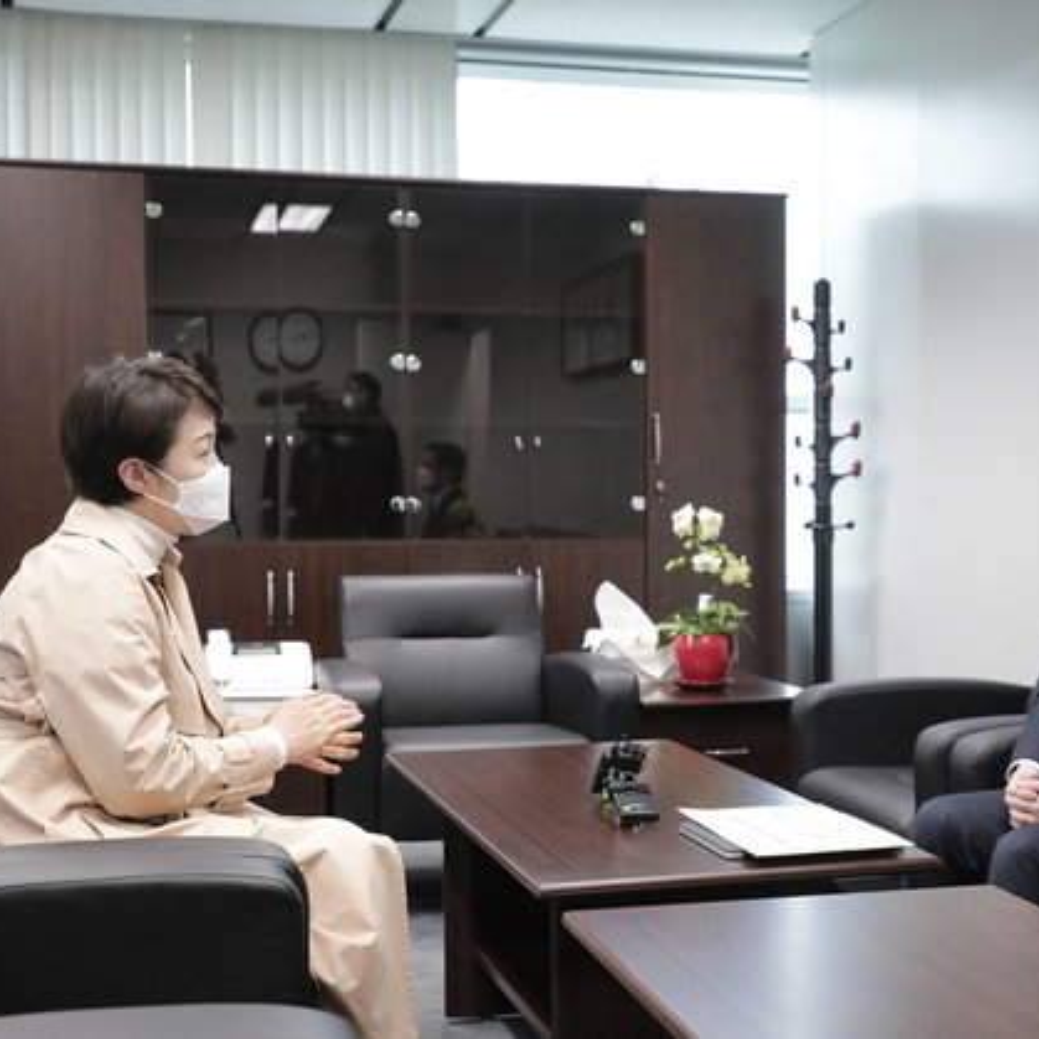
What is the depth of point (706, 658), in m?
4.691
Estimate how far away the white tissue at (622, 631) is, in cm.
494.9
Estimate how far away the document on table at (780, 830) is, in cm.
254.0
